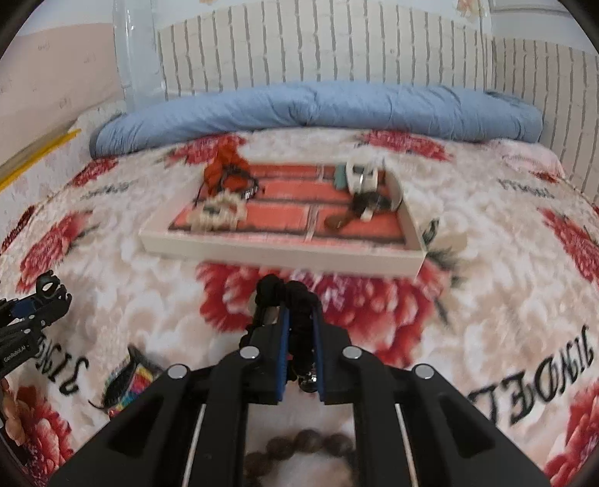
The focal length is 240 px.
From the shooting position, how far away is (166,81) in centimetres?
90.7

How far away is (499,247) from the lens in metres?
0.245

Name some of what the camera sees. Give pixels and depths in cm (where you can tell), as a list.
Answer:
- black beaded bracelet (294,301)
- pale bead bracelet (221,214)
- multicoloured band (125,381)
- white tray (282,255): 22.9 cm
- rolled blue quilt (317,105): 66.5 cm
- brown bead bracelet (298,447)

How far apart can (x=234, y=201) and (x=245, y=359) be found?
264 millimetres

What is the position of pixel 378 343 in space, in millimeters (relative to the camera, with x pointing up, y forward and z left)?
(-84, 179, -67)

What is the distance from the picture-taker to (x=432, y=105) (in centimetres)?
62.6

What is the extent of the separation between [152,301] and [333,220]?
23.5 cm

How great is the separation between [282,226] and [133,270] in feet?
0.675

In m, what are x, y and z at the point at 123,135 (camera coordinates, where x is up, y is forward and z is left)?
(0.447, 0.697, 0.721)

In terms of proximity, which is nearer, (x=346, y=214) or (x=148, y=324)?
(x=148, y=324)

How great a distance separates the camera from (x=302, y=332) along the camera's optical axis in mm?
107

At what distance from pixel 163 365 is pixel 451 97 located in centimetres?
105.2

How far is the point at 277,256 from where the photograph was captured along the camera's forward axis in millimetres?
232

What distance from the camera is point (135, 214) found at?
35.3 cm

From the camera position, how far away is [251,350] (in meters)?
0.075

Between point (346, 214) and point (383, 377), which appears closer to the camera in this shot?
point (383, 377)

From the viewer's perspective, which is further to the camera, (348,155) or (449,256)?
(348,155)

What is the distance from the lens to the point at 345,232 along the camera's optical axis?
0.287 meters
